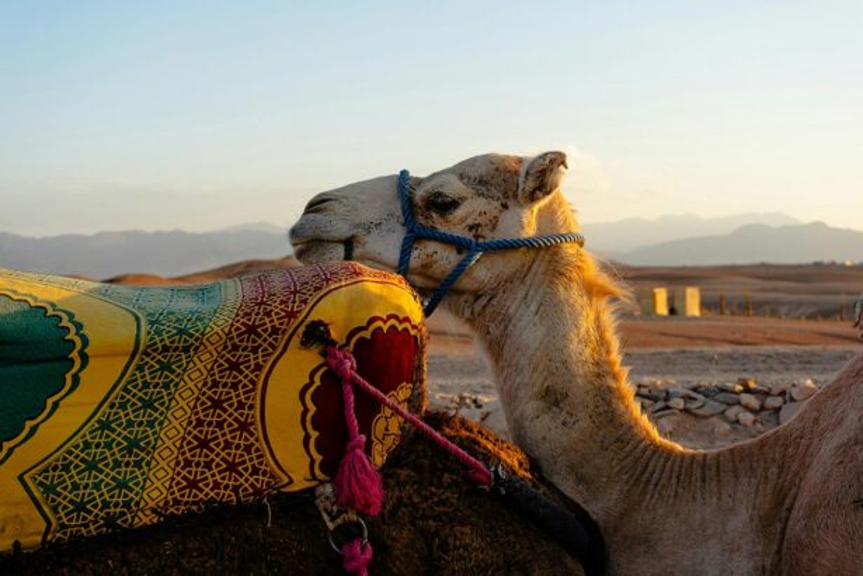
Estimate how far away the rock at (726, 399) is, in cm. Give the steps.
Opposite edges: (711, 397), (738, 400)
Actual size ≈ 26.7 cm
Size in pixels = √((738 − 711)² + (400 − 397)²) = 27 px
Focal length ≈ 950 px
Distance from the camera = focal length × actual size / size in pixels = 950 × 26.7 / 27 = 939.4 cm
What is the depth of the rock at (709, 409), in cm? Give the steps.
Opposite edges: (691, 414), (722, 404)
Actual size ≈ 31.4 cm
Size in pixels = √((722 − 691)² + (414 − 404)²) = 33 px
Distance from the camera = focal length × actual size / size in pixels = 950 × 31.4 / 33 = 903.9 cm
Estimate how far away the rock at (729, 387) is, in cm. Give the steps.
Opposite edges: (716, 385), (743, 389)
Actual size ≈ 27.0 cm
Size in pixels = √((743 − 716)² + (389 − 385)²) = 27 px
Distance from the camera = focal length × actual size / size in pixels = 950 × 27.0 / 27 = 950.0 cm
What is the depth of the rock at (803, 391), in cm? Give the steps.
Opposite edges: (788, 390), (817, 390)
Actual size ≈ 27.7 cm
Size in pixels = 817 − 788 = 29 px
Distance from the camera = focal length × actual size / size in pixels = 950 × 27.7 / 29 = 907.4 cm
